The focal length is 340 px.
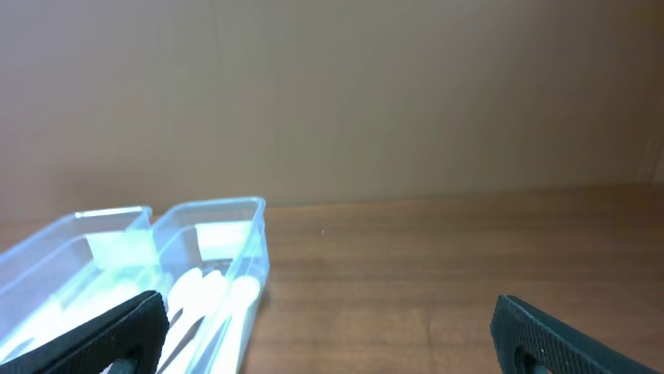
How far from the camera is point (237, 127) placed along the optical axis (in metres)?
0.608

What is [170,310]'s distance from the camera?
0.390 meters

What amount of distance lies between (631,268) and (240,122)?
596 millimetres

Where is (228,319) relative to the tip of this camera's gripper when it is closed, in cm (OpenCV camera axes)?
(-9.2, 8.8, 21.3)

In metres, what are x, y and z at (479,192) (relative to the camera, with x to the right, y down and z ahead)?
(0.281, 0.013, 0.626)

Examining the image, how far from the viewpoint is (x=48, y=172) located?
670 millimetres

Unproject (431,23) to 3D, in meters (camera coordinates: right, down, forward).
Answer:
(0.159, -0.252, 0.521)

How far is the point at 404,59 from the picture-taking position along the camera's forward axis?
1.789 feet

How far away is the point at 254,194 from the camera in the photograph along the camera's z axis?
662mm

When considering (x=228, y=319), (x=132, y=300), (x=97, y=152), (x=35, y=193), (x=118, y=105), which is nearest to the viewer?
(x=132, y=300)

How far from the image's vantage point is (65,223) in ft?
1.476

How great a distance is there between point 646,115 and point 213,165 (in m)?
0.760

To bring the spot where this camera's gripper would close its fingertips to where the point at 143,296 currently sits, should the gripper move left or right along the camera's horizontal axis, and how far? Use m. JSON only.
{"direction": "left", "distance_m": 0.048}

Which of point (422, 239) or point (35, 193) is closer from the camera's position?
point (422, 239)

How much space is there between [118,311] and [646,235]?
23.97 inches

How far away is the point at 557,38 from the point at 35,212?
1.038 metres

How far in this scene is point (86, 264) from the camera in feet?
1.548

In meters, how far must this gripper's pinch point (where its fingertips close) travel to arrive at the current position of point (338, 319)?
0.293

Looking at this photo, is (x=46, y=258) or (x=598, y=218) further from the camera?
(x=598, y=218)

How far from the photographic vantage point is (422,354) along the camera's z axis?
31.4cm

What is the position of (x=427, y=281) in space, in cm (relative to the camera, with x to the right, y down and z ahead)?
(12.1, 11.6, 41.0)

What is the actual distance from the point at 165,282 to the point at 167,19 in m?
0.411

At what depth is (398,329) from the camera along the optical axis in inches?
13.55

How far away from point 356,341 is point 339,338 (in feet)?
0.058

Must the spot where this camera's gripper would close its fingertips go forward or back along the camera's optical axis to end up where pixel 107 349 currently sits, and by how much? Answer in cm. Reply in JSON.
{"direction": "back", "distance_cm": 2.4}

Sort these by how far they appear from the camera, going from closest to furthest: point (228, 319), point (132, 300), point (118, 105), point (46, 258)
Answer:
point (132, 300), point (228, 319), point (46, 258), point (118, 105)

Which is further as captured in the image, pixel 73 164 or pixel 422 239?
pixel 73 164
